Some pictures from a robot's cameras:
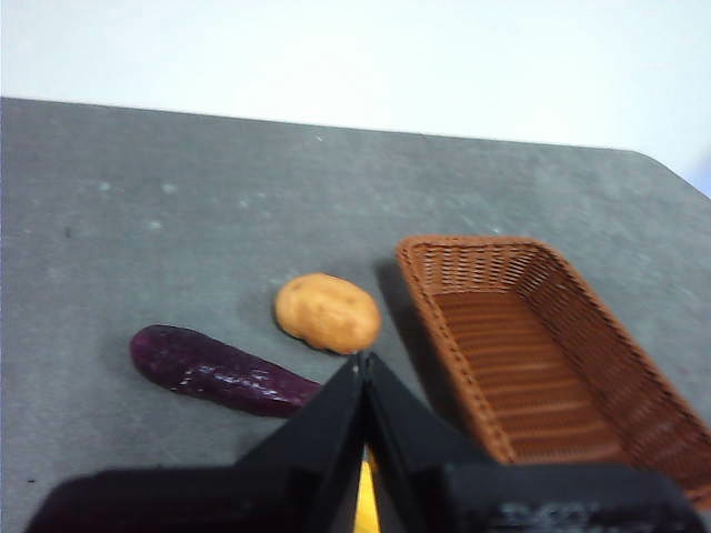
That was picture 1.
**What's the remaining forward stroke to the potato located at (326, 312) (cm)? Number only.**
25.6

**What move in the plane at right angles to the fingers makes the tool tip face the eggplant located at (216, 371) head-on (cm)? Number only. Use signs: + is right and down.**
(-10.5, 12.4)

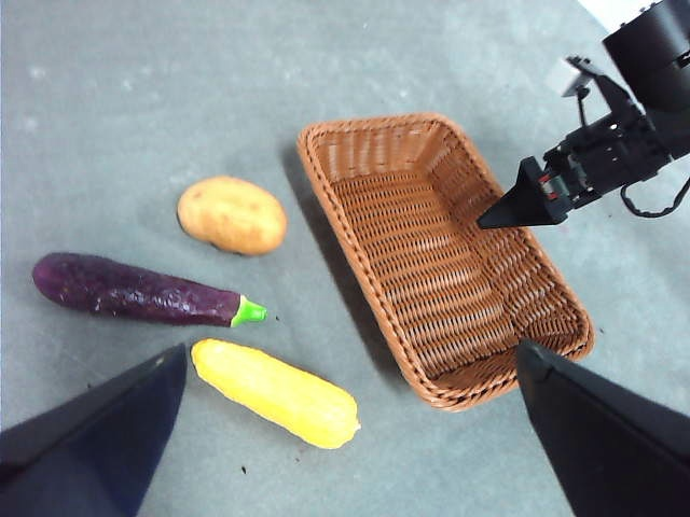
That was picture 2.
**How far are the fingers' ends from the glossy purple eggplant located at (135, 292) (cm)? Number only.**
28.3

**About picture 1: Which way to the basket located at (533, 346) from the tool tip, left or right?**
right

